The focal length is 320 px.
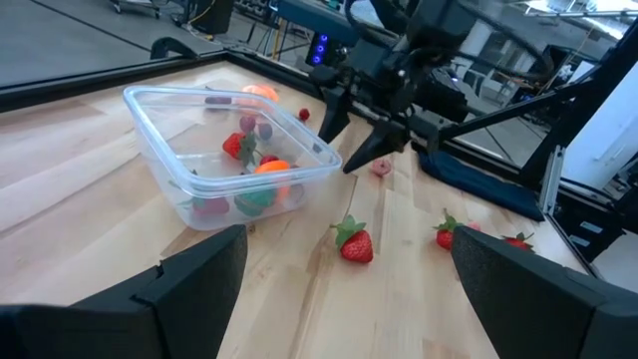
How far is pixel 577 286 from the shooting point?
65mm

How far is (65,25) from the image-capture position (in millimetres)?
3001

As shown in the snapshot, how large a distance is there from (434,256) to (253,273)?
238 millimetres

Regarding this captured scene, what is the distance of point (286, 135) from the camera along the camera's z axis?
0.430 metres

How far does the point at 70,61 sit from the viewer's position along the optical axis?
2426mm

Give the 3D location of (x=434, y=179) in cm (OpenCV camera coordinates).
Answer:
(22.3, -0.7, 63.9)

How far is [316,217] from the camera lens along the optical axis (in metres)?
0.394

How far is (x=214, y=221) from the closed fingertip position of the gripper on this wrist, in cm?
22.7

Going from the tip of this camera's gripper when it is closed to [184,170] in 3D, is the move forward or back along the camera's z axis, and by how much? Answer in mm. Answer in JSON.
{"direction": "forward", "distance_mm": 151}

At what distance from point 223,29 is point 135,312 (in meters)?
4.435

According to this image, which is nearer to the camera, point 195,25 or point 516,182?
point 516,182

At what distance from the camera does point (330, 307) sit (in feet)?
0.950

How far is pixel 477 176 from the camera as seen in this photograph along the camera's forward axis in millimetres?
702

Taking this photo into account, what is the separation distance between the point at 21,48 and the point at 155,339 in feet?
10.755

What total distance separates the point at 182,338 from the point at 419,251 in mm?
381

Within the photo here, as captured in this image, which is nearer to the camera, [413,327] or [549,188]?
[413,327]

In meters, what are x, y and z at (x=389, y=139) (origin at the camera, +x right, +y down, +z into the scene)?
(0.079, -0.052, 0.379)

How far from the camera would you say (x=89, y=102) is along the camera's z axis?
0.447 m

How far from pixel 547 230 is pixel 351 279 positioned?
0.496 meters

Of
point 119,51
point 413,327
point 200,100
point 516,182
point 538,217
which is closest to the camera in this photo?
point 413,327

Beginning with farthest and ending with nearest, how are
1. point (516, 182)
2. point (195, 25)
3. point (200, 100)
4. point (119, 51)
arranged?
1. point (195, 25)
2. point (119, 51)
3. point (516, 182)
4. point (200, 100)

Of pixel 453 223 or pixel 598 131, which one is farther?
pixel 598 131

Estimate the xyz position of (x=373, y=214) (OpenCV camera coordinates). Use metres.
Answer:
(0.071, 0.043, 0.447)

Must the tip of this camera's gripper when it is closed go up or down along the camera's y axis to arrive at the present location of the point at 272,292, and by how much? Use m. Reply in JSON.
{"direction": "down", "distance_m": 0.076}

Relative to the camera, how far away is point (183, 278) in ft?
0.221

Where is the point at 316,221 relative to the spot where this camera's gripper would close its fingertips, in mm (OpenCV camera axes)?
(-16, 27, 279)

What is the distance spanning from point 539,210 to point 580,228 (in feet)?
0.847
